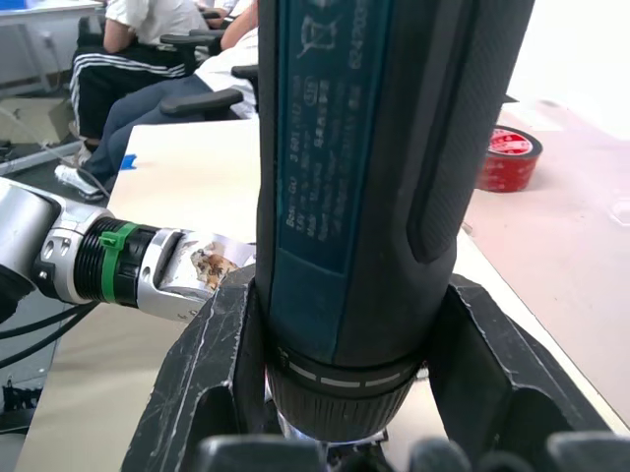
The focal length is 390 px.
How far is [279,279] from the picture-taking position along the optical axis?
0.067 m

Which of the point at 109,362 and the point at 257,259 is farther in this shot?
the point at 109,362

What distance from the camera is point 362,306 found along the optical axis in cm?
6.2

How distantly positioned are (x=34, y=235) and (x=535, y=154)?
51.5cm

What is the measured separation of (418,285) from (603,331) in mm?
348

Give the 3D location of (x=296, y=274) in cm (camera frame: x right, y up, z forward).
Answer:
(-0.3, -0.7, 6.3)

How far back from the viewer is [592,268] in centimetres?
38.4

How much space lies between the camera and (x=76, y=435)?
0.236m

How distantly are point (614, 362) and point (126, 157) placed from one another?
0.573 meters

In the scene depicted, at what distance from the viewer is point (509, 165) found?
47.6cm

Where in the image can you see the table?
[192,162]

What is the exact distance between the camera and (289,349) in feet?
0.239

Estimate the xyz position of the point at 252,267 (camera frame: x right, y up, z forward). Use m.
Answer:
(-0.014, -0.008, 0.084)

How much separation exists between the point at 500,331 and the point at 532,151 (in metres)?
0.496

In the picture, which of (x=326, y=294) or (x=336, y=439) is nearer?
(x=326, y=294)

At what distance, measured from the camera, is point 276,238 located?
63 millimetres

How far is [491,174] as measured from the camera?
1.595 feet

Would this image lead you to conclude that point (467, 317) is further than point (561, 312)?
No
